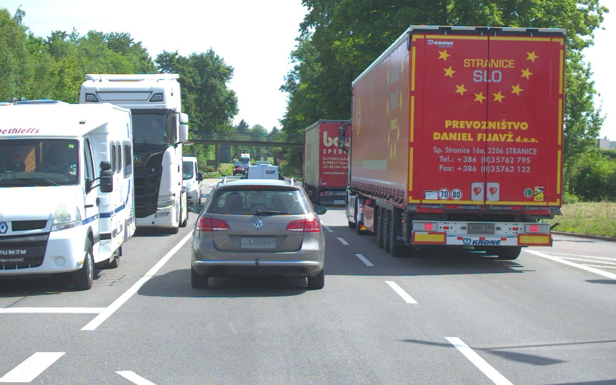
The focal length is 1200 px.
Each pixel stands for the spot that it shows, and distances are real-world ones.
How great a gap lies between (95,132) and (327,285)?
3.84 meters

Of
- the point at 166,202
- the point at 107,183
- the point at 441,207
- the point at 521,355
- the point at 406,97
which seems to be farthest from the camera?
the point at 166,202

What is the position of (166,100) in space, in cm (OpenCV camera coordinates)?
(-336, -217, 2865)

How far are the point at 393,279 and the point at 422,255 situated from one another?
11.8ft

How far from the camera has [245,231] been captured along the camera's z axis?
1469cm

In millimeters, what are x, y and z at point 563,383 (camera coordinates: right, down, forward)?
(1954, 1444, 9208)

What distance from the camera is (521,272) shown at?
20.2 m

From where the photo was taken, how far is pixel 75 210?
50.0ft

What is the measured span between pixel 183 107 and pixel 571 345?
1853 centimetres

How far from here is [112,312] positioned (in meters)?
13.5

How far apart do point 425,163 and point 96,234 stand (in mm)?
6020

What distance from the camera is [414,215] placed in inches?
856

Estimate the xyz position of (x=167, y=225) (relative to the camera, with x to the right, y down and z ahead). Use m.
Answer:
(-3.33, 0.78, 28.60)

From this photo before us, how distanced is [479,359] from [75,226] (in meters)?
6.70

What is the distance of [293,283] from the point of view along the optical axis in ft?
48.4

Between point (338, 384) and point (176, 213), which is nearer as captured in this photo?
point (338, 384)

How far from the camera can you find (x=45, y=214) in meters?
15.1

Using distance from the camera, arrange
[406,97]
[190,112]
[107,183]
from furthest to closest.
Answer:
[190,112] → [406,97] → [107,183]

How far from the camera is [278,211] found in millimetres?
14775

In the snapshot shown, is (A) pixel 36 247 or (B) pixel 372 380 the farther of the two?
(A) pixel 36 247

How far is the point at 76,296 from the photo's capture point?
50.6 feet

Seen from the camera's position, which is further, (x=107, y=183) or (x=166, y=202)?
(x=166, y=202)

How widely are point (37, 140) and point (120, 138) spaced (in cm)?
137
